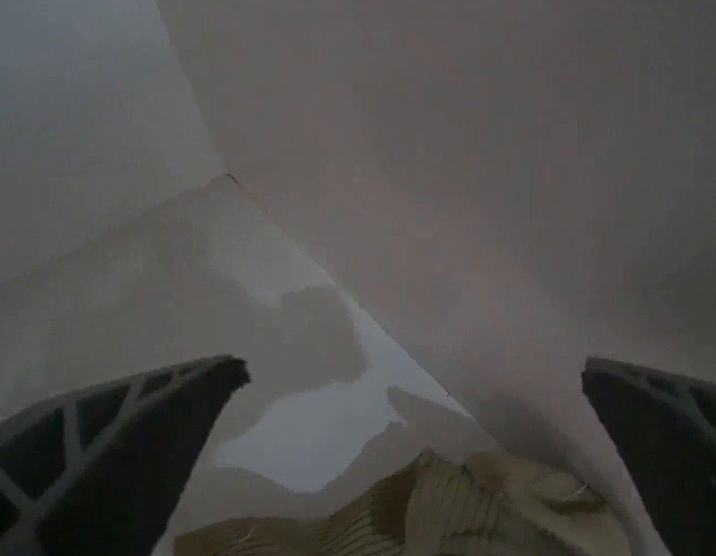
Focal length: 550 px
What distance is point (54, 330) from the camera at? Roughly is fine. -> 41 centimetres
Estimate the distance between the camera and point (680, 463). Roughly is fine. -> 8 centimetres
How much distance separates the camera from point (149, 41)? Roughly is fine. -> 44 centimetres
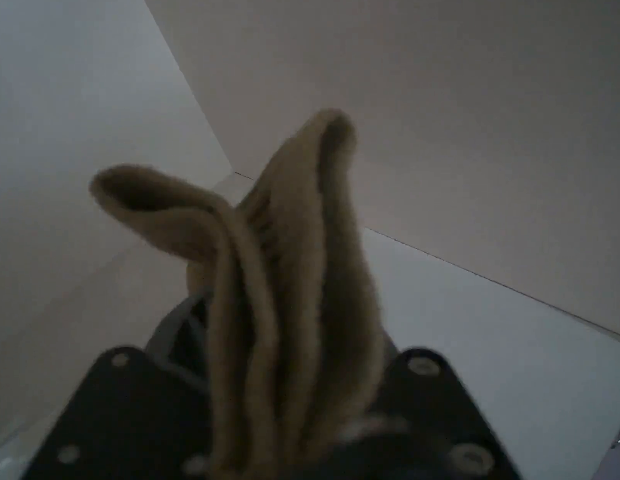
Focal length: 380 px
What distance is point (193, 122) from the camera at? Roughly is fine. -> 50 centimetres
Estimate the distance between the camera and point (70, 74). Roughly is fine. -> 38 centimetres
How much distance separates the camera from point (102, 294)? Roughly is fine. -> 44 centimetres
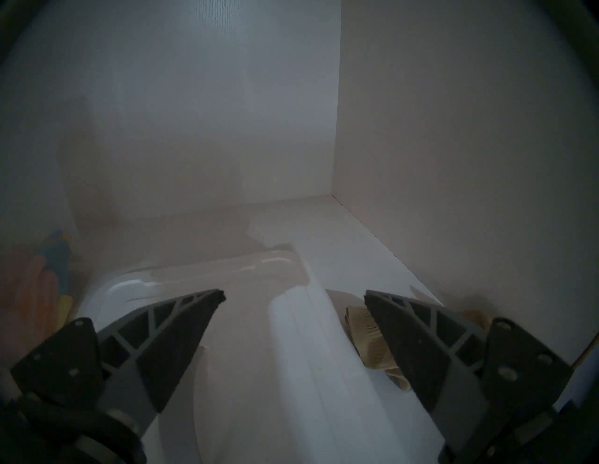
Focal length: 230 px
What distance is point (230, 58) from the camera at? Roughly is fine. -> 37 centimetres
Estimate the distance between the camera and point (103, 101). Roughly is fine. -> 34 centimetres
How much distance separates the camera from point (347, 206)? Roughly is fine. -> 49 centimetres
